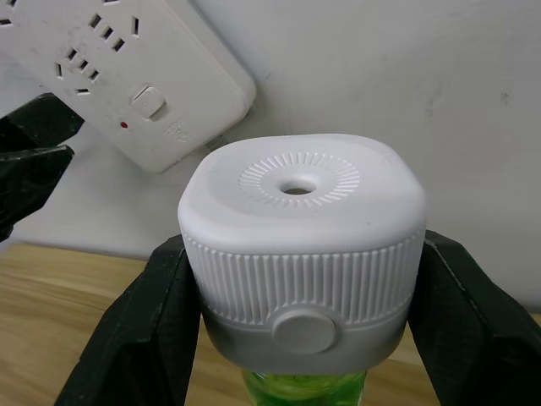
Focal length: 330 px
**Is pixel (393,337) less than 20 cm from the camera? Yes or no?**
Yes.

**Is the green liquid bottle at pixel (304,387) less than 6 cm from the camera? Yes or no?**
No.

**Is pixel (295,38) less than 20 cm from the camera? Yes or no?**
Yes.

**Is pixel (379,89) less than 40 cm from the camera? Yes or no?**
Yes.

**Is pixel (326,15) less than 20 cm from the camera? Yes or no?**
Yes.

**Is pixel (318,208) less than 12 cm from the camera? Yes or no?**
Yes.

